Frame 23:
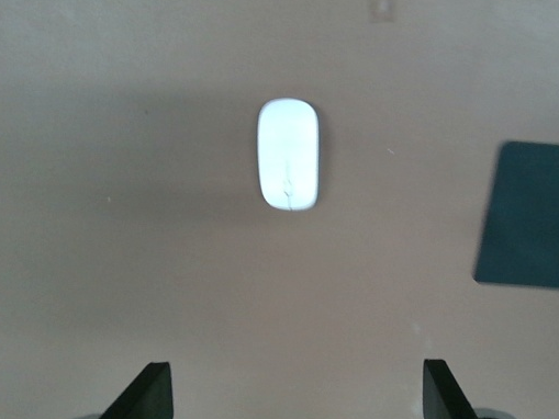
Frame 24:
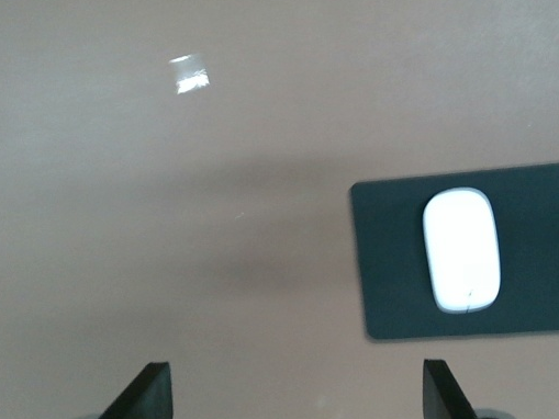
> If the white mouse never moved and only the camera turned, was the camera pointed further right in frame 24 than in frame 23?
no
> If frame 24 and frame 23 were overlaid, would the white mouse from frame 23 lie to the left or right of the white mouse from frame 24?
left
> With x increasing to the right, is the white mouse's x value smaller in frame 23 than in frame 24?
yes
